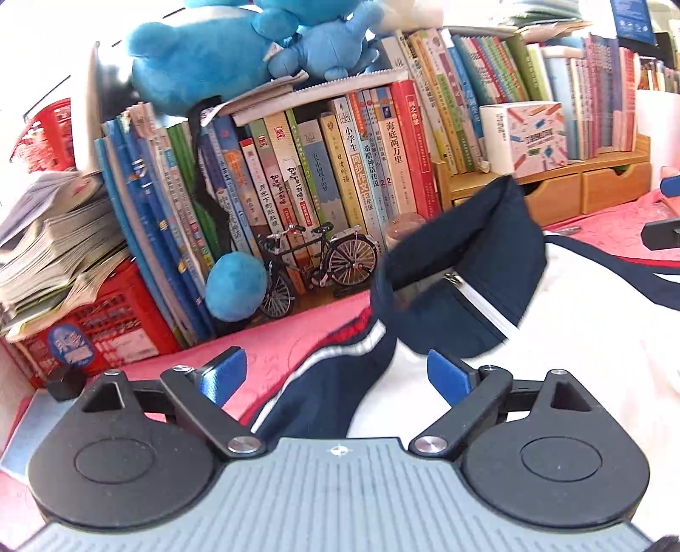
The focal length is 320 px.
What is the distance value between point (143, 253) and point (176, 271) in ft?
0.147

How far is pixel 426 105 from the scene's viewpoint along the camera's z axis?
364 millimetres

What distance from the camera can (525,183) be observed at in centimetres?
35.5

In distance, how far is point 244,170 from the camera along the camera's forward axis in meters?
0.331

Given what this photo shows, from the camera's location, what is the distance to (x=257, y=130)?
31.8cm

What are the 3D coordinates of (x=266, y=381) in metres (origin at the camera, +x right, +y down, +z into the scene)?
(-0.070, 0.103, 0.289)

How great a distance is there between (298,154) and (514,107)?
0.893 ft

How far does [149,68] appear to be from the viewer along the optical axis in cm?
23.6

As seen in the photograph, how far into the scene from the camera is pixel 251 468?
0.162 feet

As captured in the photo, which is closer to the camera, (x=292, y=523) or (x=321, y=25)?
(x=292, y=523)

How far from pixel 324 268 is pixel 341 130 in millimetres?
165

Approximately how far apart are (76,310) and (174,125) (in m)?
0.265

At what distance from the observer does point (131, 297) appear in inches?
12.30

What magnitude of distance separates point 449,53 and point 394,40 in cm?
7.8

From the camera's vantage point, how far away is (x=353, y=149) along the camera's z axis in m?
0.350

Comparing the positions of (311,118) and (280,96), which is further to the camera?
(311,118)

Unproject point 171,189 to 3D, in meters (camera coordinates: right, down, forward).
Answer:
(-0.178, -0.092, 0.296)

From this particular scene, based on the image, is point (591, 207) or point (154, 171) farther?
point (591, 207)

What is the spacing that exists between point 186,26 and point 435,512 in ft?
1.294

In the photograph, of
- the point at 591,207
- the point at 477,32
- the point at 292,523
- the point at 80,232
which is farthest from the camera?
the point at 591,207

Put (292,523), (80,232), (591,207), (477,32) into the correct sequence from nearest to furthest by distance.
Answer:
(292,523) → (80,232) → (477,32) → (591,207)

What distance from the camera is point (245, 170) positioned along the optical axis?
33.2cm

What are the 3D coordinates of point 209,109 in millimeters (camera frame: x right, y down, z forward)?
(-134, -171, 277)
